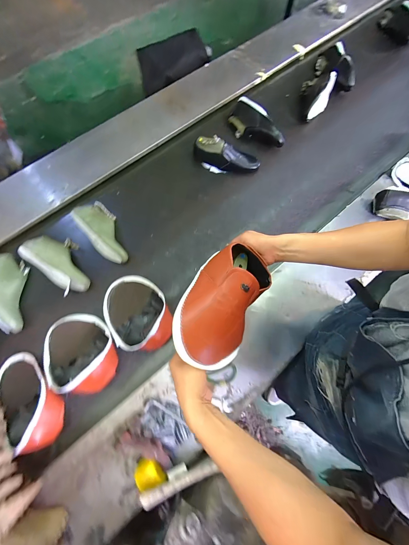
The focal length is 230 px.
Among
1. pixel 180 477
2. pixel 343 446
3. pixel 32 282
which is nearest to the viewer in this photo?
pixel 343 446

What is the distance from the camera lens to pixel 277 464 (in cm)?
32.8

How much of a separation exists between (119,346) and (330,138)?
1.119 m

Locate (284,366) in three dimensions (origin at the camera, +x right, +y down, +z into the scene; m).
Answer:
(0.234, 0.272, 0.667)

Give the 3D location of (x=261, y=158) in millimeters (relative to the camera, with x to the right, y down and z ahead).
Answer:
(219, -441, 850)

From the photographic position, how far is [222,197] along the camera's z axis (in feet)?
2.836

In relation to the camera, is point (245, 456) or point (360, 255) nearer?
point (245, 456)

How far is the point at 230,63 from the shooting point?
0.943 metres

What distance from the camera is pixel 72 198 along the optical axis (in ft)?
2.590

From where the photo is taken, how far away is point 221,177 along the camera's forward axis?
885 millimetres

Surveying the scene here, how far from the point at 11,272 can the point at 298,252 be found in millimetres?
822

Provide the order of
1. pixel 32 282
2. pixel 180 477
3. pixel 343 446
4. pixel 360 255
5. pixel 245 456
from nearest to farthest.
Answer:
pixel 245 456 → pixel 360 255 → pixel 343 446 → pixel 180 477 → pixel 32 282

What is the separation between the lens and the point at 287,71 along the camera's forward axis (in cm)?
99.3

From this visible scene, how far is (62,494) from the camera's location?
0.599 metres

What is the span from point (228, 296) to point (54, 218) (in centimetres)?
72.3

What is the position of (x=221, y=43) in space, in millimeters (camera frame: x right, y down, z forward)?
(139, -1857, 1771)

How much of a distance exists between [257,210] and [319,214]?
0.719ft

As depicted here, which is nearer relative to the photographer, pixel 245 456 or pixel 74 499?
pixel 245 456

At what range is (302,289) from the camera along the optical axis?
725 mm

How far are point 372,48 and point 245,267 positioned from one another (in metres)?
1.218

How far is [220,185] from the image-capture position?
0.876m

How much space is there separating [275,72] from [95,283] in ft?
3.813

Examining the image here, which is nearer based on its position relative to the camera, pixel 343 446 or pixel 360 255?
pixel 360 255
